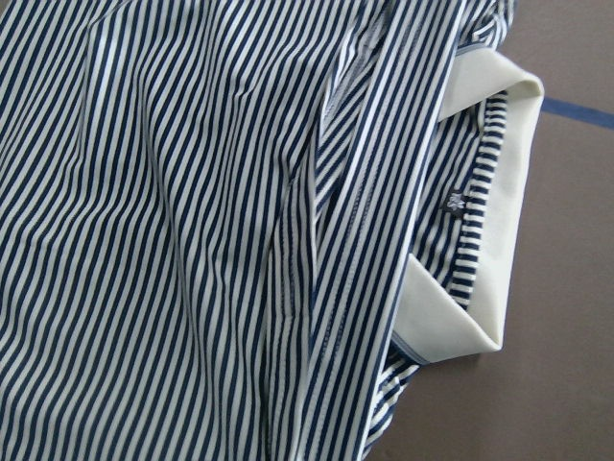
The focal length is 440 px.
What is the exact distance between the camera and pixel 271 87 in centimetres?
25.8

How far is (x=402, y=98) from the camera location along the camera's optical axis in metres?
0.251

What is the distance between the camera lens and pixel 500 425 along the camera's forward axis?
22.9cm

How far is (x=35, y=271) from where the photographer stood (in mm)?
248

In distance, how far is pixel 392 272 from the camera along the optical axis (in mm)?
227

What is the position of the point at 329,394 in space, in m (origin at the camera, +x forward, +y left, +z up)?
(0.217, -0.010, -0.081)

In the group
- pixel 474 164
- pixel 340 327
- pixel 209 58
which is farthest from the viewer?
pixel 209 58

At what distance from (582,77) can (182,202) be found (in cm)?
25.2

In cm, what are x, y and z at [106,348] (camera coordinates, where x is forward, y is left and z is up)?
(23.7, 10.8, -6.4)

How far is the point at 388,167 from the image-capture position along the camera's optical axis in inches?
9.51

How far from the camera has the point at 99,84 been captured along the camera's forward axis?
273 millimetres

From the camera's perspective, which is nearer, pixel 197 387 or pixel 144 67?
pixel 197 387

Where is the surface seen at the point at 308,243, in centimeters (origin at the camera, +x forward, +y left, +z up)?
(22.5, 0.0, -0.7)

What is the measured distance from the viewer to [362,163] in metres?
0.242

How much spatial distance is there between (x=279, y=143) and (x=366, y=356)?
12.5 cm

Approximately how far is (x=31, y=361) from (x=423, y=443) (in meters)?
0.211

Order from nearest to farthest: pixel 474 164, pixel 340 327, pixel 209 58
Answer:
pixel 340 327 → pixel 474 164 → pixel 209 58

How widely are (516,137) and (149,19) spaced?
237 millimetres

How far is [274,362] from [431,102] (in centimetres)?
16.5

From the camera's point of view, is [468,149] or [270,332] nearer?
[270,332]

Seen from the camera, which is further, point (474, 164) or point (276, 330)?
point (474, 164)

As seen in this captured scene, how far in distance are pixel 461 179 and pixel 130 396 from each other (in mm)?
211

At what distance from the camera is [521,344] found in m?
0.237
